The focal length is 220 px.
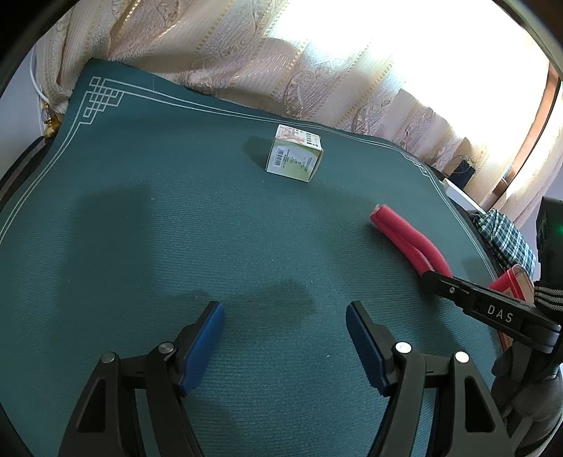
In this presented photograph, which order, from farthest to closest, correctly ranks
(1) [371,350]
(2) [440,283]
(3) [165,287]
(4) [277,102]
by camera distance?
(4) [277,102]
(2) [440,283]
(3) [165,287]
(1) [371,350]

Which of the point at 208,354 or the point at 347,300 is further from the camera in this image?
the point at 347,300

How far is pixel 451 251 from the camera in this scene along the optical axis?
250mm

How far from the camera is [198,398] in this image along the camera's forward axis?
0.089m

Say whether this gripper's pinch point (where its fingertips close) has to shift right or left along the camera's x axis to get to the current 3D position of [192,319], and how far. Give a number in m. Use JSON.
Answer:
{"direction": "left", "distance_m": 0.055}

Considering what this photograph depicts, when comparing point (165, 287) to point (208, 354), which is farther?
point (165, 287)

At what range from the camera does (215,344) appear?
9.5 cm

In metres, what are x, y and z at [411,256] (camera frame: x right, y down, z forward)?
(0.129, 0.010, 0.192)

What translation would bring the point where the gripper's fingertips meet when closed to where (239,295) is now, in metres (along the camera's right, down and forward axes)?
(-0.029, -0.004, 0.005)

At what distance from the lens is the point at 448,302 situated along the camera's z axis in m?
0.183

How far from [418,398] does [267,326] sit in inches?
3.86

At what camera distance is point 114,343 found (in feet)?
0.296

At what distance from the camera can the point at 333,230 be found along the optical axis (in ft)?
0.652

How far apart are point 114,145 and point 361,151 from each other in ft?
1.340

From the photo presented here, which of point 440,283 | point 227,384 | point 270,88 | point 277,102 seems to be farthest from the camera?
point 277,102

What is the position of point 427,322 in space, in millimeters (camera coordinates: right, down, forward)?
(132, 70, 160)

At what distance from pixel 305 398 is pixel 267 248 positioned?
111 mm

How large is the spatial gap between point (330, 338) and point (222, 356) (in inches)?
2.76

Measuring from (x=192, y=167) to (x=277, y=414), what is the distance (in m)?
0.229

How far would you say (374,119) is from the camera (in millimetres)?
387

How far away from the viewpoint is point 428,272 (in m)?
0.168

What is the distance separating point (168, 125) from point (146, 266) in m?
0.240

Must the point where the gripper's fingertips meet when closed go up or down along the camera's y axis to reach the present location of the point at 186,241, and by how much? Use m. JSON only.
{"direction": "up", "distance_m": 0.039}

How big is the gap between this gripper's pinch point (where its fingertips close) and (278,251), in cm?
4.8

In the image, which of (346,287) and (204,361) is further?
(346,287)

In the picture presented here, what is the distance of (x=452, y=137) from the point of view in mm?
431

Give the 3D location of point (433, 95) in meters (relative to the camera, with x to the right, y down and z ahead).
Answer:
(0.370, -0.379, 0.339)
